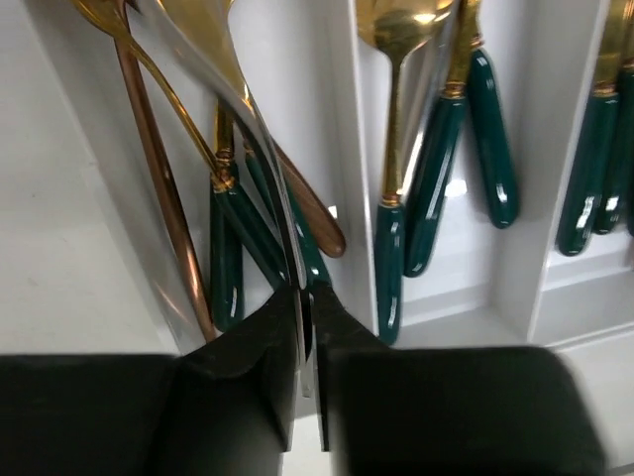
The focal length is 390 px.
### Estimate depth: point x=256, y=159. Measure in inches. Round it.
Point x=256, y=159 sits about 6 in away.

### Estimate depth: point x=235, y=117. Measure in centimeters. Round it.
The camera is 13 cm from point x=235, y=117.

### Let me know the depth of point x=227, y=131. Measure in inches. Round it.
That's 5 in.

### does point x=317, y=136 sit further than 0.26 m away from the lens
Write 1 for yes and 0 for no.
0

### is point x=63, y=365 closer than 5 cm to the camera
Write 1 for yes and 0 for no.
1

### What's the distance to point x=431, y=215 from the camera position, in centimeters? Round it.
Roughly 17 cm from the viewpoint.

